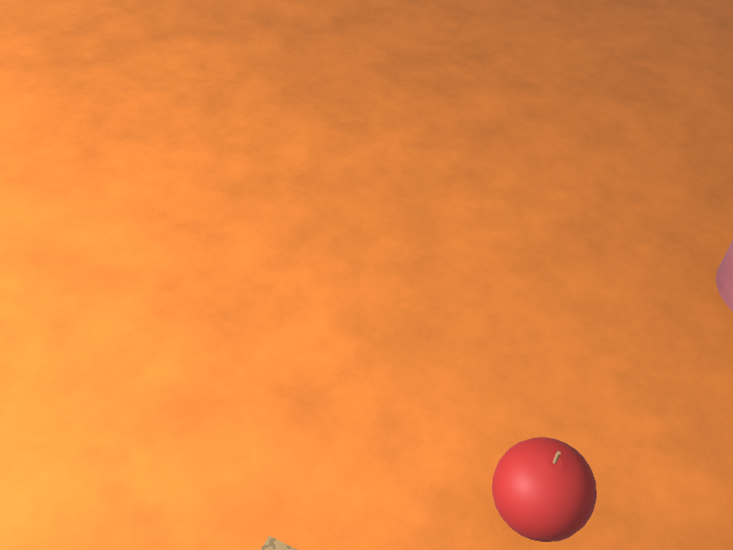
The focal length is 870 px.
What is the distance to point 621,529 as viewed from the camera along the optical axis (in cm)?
57.7

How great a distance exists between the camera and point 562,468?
0.54m

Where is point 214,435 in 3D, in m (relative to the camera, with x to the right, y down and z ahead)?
(-0.106, 0.112, 0.602)

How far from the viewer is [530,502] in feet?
1.74

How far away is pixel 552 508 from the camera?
0.53m

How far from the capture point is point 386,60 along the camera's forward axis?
98.6 centimetres

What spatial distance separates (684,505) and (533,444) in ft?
0.42

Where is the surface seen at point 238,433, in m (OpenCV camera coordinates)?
(-0.089, 0.111, 0.605)

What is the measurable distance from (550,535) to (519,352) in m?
0.18

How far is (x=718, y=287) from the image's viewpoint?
75.4cm

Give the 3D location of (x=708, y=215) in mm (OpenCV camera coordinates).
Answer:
(323, -56, 828)

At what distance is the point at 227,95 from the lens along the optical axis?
2.978 ft

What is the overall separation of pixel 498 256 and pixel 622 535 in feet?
0.89

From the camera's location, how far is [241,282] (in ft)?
2.33

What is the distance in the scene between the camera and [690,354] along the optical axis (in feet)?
2.29
